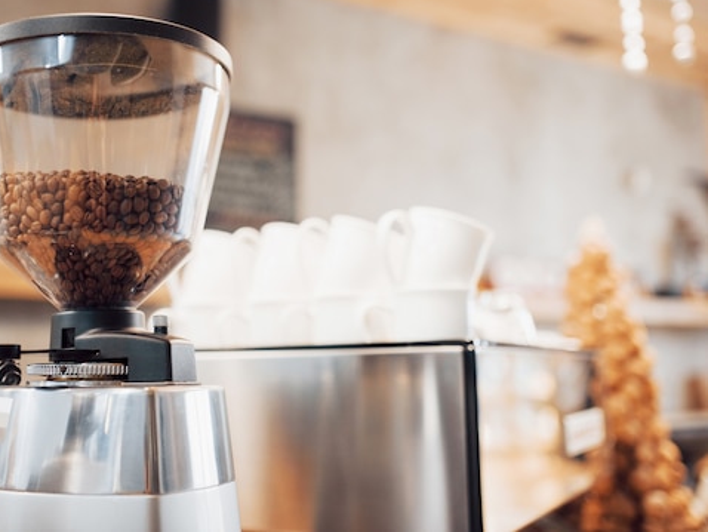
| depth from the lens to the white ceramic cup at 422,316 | 113 cm |
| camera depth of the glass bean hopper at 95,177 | 97 cm |
